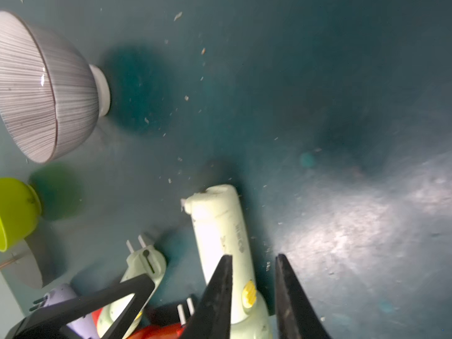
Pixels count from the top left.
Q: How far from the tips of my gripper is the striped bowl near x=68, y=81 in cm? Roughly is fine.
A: 18 centimeters.
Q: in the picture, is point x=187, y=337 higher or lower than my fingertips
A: Lower.
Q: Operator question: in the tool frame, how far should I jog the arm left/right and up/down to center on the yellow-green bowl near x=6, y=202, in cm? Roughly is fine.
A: Left by 37 centimeters, down by 12 centimeters.
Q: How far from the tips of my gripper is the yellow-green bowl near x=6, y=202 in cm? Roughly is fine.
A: 42 centimeters.
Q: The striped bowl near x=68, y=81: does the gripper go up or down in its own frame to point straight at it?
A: Up.
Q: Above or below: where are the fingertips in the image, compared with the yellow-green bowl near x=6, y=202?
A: Below.
